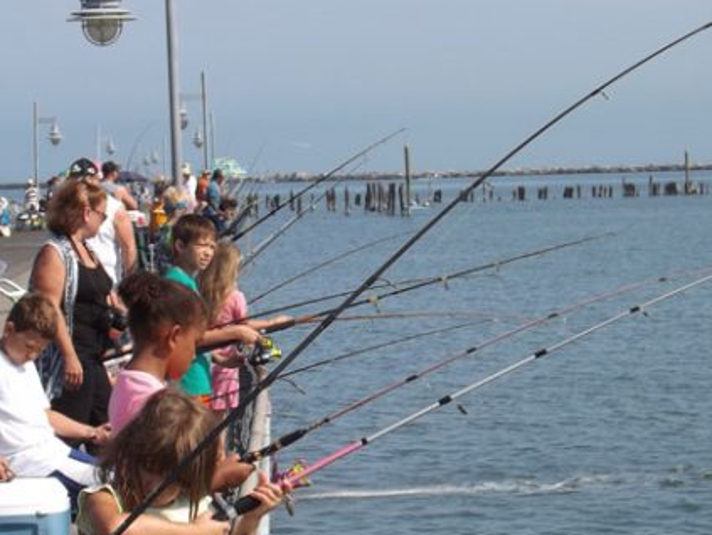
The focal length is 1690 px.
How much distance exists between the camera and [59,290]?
710 cm

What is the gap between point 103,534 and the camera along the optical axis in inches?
156

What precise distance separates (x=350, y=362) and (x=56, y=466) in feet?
63.4

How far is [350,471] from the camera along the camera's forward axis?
17311 millimetres

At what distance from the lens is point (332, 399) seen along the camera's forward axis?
20858 mm

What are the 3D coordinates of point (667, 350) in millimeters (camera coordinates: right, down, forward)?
(5278, 1415, 28784)

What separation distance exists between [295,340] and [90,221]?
13.8 metres

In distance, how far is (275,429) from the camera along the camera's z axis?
58.5 feet

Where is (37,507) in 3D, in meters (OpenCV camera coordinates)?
(-1.02, 0.77, 5.37)

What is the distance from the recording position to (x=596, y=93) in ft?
19.0

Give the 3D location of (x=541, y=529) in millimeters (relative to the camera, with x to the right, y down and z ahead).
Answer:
(1598, 2258, 14570)

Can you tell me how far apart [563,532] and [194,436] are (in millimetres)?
10752

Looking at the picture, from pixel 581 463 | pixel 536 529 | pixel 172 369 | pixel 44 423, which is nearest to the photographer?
pixel 172 369

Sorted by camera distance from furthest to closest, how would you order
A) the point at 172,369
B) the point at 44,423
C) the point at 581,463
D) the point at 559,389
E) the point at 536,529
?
1. the point at 559,389
2. the point at 581,463
3. the point at 536,529
4. the point at 44,423
5. the point at 172,369

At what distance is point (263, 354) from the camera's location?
26.6 ft

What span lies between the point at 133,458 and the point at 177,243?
14.4 ft

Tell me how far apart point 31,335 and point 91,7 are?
7881 mm

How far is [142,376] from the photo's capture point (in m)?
4.82

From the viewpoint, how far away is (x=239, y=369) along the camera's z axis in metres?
9.25

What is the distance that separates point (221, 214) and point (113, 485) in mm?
16382

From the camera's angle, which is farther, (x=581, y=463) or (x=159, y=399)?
(x=581, y=463)

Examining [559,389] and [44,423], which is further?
[559,389]

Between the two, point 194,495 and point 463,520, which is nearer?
point 194,495
